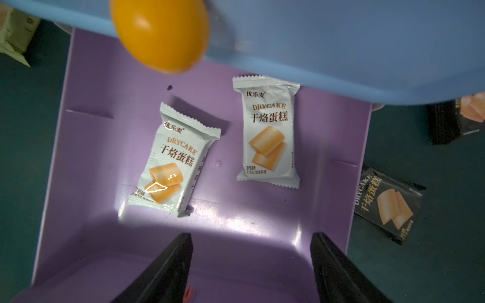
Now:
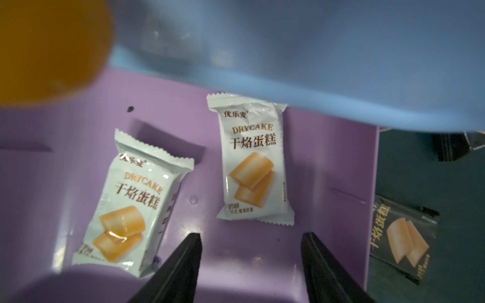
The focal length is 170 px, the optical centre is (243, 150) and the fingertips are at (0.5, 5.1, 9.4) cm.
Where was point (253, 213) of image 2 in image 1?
[266, 175]
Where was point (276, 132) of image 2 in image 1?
[288, 110]
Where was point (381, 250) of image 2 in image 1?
[370, 213]
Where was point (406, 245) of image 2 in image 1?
[392, 211]
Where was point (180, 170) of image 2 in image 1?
[210, 137]
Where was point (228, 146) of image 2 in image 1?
[249, 119]
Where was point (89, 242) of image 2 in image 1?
[142, 187]
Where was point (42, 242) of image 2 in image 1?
[108, 185]
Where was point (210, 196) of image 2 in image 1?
[232, 161]
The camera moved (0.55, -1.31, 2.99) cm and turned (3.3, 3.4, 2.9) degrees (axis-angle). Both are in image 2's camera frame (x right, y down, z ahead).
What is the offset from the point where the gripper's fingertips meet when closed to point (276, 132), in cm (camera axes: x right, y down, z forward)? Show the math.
Match in image 1: (288, 110)
Lens distortion: small, but non-square pixels can throw off triangulation
Depth ≈ 12.8 cm
Right of the camera = (x - centre x) · depth / focal length = (276 - 243) · 12.8 / 170 = 2.5 cm
Down from the camera = (y - centre y) · depth / focal length = (132 - 150) · 12.8 / 170 = -1.4 cm
From the fingertips = (right, down, depth) - fingertips = (2.5, -1.4, 12.8) - (0.5, 5.1, 9.4) = (2.0, -6.5, 3.4) cm
Between the fingers? no
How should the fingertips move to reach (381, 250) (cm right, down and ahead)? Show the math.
Match in image 1: (370, 213)
Lens distortion: small
With the camera's turn undone = (370, 213) rotated by (-3.3, -3.4, -2.9) degrees = (361, 215)
Disparity in y = 215 - 250 = -35 px
Pixels from centre = 215 - 150 = 65 px
Depth = (focal length · move down - pixels from centre · move ahead) / disparity = (170 · (-1.31) - 65 · 2.99) / (-35) = (-222.7 - 194.35) / (-35) = -417.05 / (-35) = 11.9 cm
Right of the camera ≈ 9.6 cm
Down from the camera ≈ 6.6 cm
From the fingertips = (right, down, depth) - fingertips = (9.6, 6.6, 11.9) - (0.5, 5.1, 9.4) = (9.1, 1.5, 2.5) cm
Between the fingers? no
